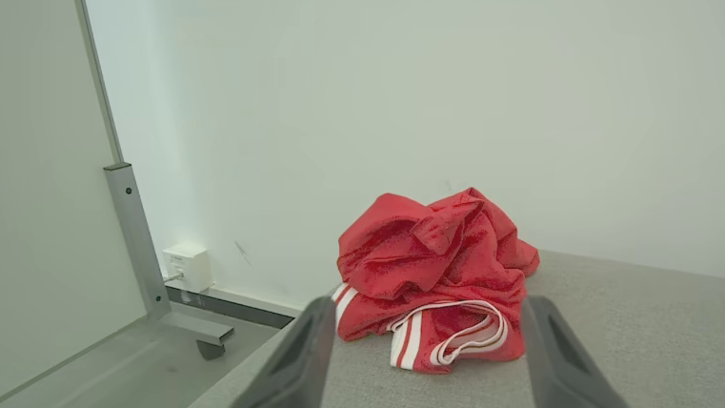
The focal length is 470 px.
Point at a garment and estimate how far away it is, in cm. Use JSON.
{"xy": [432, 278], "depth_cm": 33.5}
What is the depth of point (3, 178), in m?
0.66
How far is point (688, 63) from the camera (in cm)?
55.6
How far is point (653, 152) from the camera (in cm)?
60.4
